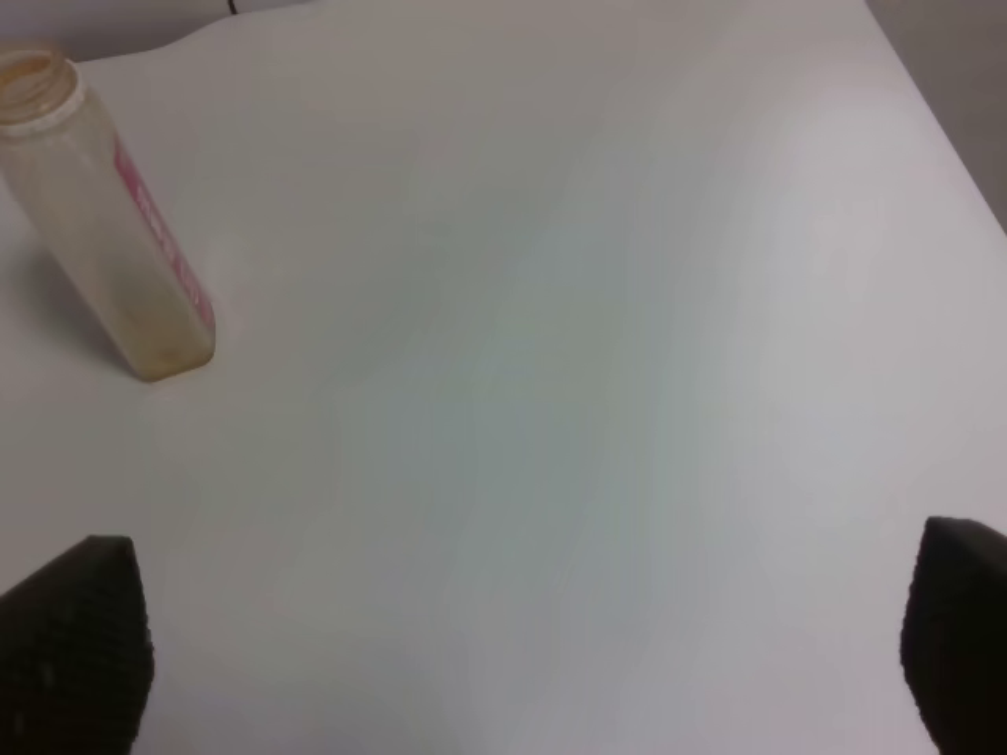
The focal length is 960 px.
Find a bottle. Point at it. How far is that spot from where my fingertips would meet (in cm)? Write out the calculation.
Where the fingertips would meet: pixel (526, 616), depth ≈ 12.0 cm
Bottle: pixel (110, 220), depth ≈ 36.2 cm
Forward = object depth - fingertip depth = 36.2 - 12.0 = 24.2 cm
Right of the fingertips ≈ -15.0 cm
Down from the fingertips ≈ -8.9 cm
Straight-line distance = sqrt(forward^2 + right^2 + down^2) = sqrt(24.2^2 + (-15.0)^2 + (-8.9)^2) = 29.8 cm
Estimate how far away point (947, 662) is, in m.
0.113
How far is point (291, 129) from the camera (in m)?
0.544
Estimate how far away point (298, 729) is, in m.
0.336
